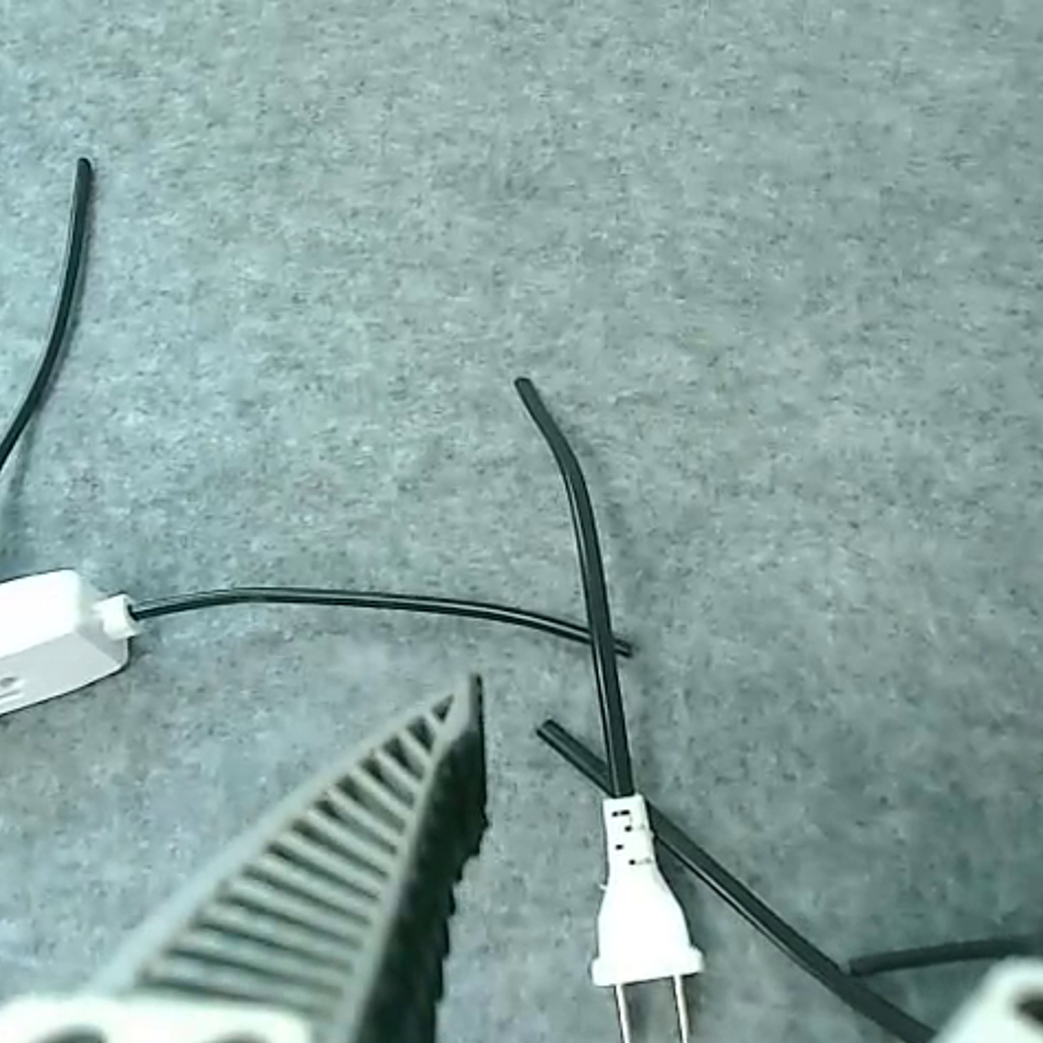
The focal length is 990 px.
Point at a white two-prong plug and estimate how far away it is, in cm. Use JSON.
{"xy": [643, 934], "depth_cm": 21.3}
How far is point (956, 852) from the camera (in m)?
0.23
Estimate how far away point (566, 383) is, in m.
0.28
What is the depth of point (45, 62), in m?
0.34
